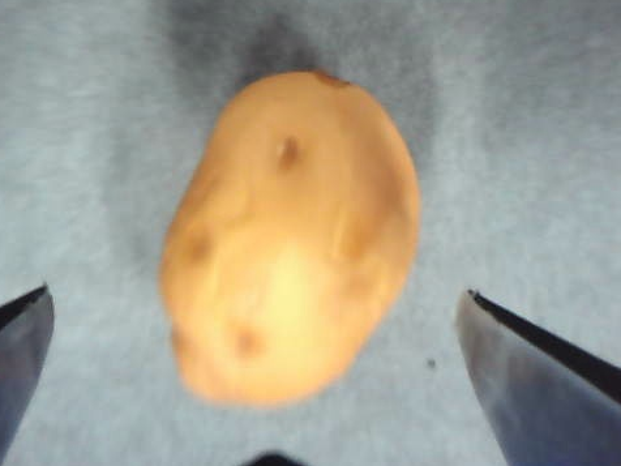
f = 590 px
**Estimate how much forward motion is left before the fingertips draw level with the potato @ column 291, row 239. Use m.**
approximately 0.014 metres

